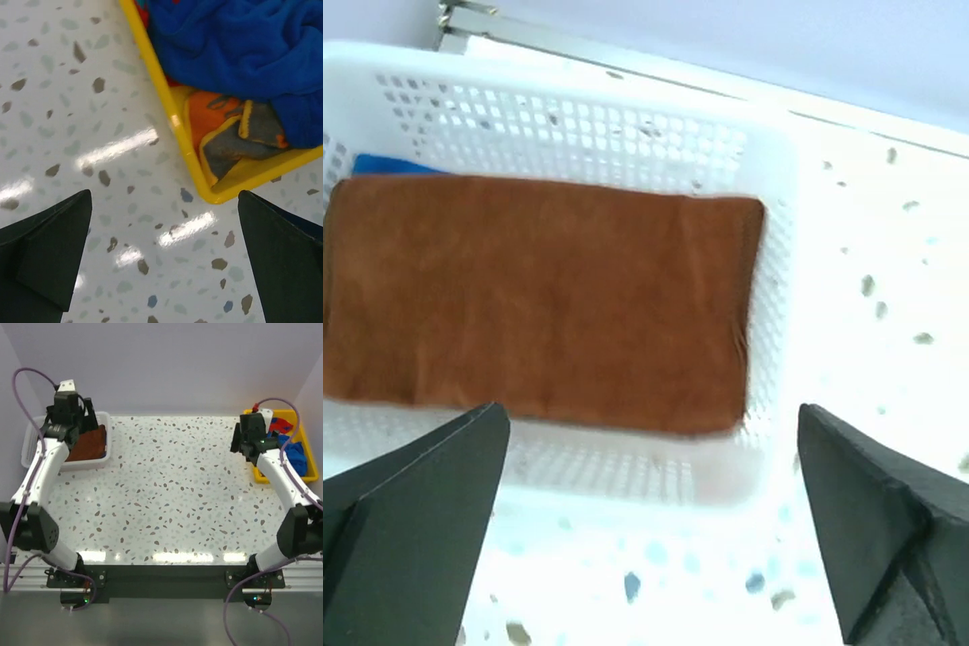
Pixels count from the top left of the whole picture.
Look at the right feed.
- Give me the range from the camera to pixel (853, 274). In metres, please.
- 0.416 m
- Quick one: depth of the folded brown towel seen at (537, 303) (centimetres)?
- 36.5 cm
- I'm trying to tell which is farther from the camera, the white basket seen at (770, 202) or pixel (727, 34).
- pixel (727, 34)
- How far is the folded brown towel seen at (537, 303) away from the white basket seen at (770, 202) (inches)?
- 6.8 in
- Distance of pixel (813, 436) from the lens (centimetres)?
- 12.9 cm
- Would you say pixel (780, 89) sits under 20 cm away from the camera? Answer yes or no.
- no
